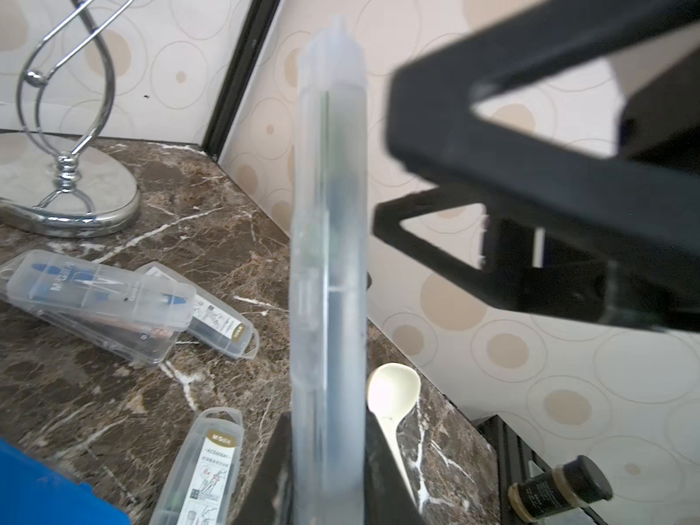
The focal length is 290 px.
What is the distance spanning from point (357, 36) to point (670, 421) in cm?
67.9

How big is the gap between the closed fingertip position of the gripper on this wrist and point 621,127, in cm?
13.2

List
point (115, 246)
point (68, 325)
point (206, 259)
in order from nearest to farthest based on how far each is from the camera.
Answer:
point (68, 325) < point (115, 246) < point (206, 259)

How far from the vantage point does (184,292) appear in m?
0.267

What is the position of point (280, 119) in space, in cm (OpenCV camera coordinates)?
(-13.4, -25.3, 54.4)

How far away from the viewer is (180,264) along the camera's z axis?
1.076ft

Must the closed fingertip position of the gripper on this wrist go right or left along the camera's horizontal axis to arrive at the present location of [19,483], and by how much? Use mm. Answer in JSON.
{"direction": "left", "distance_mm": 172}

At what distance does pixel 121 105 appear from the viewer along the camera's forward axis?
1.381ft

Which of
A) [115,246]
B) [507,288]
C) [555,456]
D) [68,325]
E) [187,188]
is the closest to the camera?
[507,288]

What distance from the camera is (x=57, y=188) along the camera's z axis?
0.271 m

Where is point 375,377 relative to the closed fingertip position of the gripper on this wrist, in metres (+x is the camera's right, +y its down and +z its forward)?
(0.036, 0.075, 0.251)

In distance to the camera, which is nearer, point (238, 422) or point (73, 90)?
point (238, 422)

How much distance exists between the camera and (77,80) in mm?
361

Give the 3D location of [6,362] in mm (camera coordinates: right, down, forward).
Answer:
(-240, 65, 183)

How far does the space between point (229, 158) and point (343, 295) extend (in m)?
0.644

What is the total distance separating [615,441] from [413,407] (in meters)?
0.317

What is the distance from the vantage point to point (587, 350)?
45.4 cm

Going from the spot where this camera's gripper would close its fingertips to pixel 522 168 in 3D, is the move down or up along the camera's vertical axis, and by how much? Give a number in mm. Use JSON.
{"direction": "up", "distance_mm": 64}

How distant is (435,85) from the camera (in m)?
0.053

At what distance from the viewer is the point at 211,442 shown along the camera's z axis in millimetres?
215

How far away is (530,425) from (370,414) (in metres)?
0.550

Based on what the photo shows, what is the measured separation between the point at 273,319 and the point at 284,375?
7.0cm

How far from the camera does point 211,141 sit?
1.898 ft

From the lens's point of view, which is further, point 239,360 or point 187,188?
point 187,188

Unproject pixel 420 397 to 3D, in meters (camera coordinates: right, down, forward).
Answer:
(0.099, 0.183, 0.435)

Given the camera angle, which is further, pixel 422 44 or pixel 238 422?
pixel 422 44

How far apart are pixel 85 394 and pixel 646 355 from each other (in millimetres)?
633
